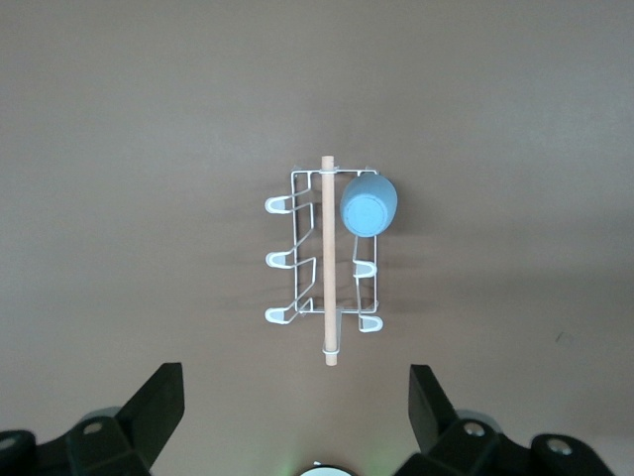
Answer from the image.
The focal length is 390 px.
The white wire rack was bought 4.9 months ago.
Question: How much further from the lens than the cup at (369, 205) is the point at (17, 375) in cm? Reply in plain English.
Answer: About 27.0cm.

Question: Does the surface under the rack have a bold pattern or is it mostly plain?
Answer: Mostly plain

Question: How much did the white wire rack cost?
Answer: Can't tell from the photo.

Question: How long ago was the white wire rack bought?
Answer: 4.9 months ago

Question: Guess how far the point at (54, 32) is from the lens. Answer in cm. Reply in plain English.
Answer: Looks like 60.3cm.

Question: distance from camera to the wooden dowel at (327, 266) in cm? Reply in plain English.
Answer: I'd say 44.9cm.

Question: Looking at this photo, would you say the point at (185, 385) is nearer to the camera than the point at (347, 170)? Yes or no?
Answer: No.

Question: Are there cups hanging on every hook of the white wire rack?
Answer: No, most of the hooks are empty.

